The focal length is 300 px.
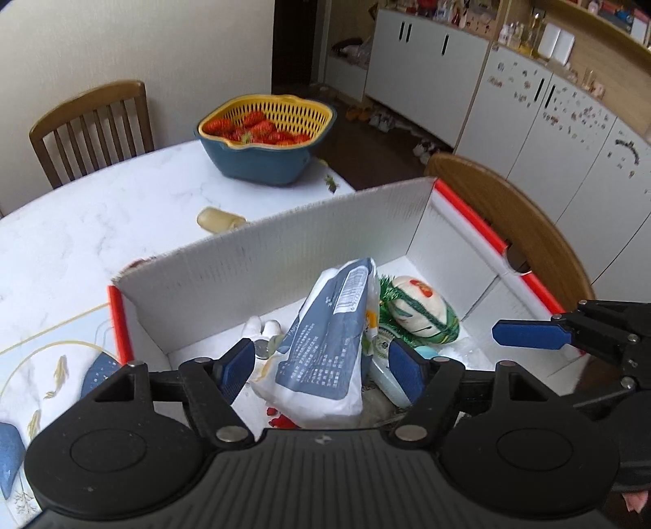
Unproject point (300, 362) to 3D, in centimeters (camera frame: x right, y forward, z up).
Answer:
(-1.3, 17.6, -5.4)

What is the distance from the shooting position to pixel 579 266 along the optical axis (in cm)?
33.6

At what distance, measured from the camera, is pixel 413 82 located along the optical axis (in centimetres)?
180.6

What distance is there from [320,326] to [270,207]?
0.232 metres

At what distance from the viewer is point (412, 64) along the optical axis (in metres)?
1.720

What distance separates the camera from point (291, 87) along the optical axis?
2562 mm

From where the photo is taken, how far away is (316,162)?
45.2 cm

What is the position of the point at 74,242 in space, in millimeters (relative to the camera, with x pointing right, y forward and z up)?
(-337, 312, 39)

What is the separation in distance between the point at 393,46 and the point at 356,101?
2.310ft

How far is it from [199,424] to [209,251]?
5.87 inches

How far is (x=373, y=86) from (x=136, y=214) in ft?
7.857

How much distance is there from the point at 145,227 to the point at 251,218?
14.0 cm

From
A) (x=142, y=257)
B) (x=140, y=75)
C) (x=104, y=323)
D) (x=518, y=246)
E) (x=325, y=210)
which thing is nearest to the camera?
(x=325, y=210)

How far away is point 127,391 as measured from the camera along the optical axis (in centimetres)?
8.0

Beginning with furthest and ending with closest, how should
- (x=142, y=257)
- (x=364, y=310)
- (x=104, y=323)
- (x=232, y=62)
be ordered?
(x=232, y=62) > (x=142, y=257) > (x=104, y=323) > (x=364, y=310)

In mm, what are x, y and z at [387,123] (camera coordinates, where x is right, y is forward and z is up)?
(520, 2185, 1179)

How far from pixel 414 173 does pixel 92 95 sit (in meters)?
1.828

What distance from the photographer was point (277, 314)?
0.283m

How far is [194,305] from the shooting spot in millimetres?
221

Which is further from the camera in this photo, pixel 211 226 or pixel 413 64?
pixel 413 64

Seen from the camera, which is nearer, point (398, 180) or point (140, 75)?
point (140, 75)

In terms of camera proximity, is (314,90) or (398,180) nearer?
(398,180)

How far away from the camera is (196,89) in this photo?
954 millimetres
